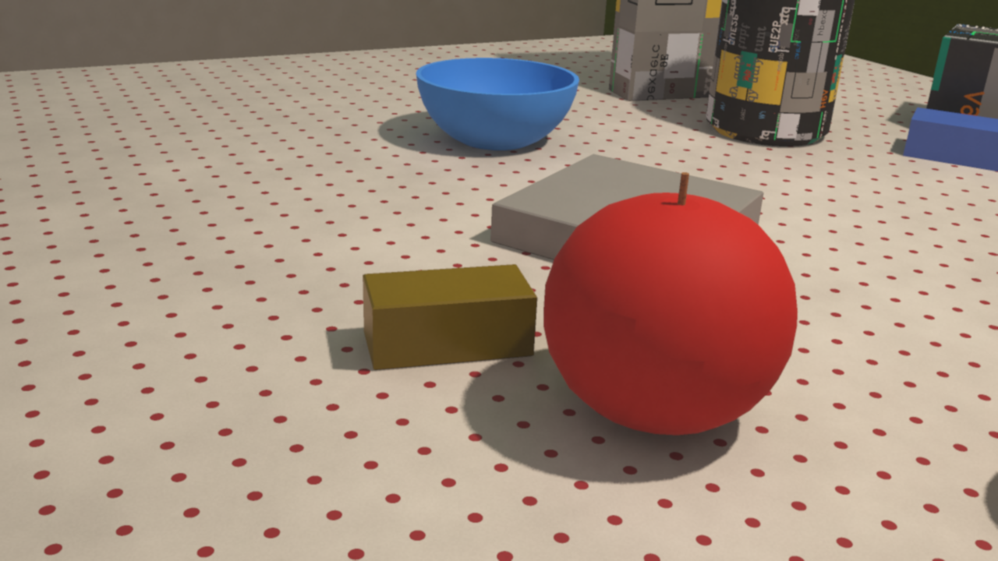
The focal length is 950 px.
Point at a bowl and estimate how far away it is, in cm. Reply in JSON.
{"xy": [496, 111], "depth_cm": 56.3}
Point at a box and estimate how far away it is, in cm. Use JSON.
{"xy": [448, 315], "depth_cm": 34.6}
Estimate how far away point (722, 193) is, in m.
0.481
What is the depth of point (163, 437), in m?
0.305
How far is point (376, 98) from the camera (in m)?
0.708
